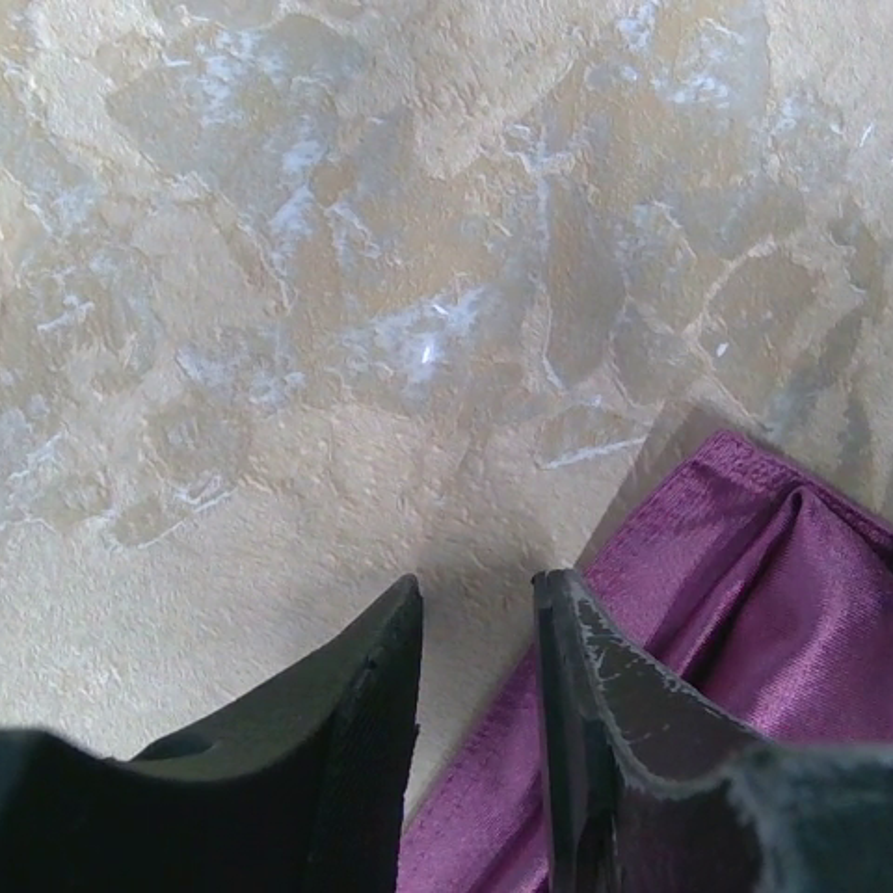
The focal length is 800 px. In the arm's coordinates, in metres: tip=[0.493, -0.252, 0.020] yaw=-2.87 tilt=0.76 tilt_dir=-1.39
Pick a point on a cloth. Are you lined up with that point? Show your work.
Cloth: at (743, 581)
Going straight down, the gripper lands at: (489, 582)
Error right in the picture ≈ 0.050 m
Error up in the picture ≈ 0.000 m
Picture right, in the arm's axes = (cos(yaw), sin(yaw)) = (cos(-2.87), sin(-2.87)) = (-0.963, -0.268)
Picture up, in the arm's axes = (-sin(yaw), cos(yaw)) = (0.268, -0.963)
Move = error right · picture right + error up · picture up = 0.050 · (-0.963, -0.268) + 0.000 · (0.268, -0.963) = (-0.048, -0.013) m
Goal = tip + move = (0.493, -0.252) + (-0.048, -0.013) = (0.445, -0.265) m
Length of the move = √((-0.048)² + (-0.013)²) = 0.050 m
Lined up (within 0.02 m)? 0.050 ≥ 0.02, so no
